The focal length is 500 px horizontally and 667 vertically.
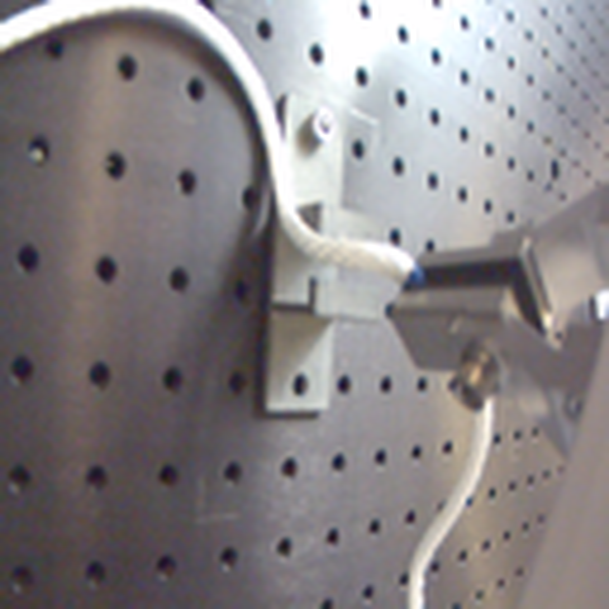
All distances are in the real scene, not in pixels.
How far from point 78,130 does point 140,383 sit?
2.50 inches

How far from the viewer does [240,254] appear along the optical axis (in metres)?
0.176

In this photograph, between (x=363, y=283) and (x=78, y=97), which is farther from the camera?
(x=363, y=283)

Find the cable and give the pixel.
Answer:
[249,78]

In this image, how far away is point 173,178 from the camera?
0.160m

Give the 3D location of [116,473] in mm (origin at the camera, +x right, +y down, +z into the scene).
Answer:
(-62, 40, 150)

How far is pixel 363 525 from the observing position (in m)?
0.216

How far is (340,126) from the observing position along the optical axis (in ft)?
0.655

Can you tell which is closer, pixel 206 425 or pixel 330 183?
pixel 206 425

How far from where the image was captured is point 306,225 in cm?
16.9

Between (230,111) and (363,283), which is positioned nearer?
(230,111)

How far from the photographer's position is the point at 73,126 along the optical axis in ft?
0.456

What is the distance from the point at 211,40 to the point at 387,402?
0.450 feet

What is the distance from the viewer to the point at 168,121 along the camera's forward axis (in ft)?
0.518

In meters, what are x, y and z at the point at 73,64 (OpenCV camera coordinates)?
(-0.073, -0.057, 0.137)

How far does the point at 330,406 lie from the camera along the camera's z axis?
0.665 ft

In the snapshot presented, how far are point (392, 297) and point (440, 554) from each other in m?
0.114

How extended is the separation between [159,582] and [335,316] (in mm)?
93
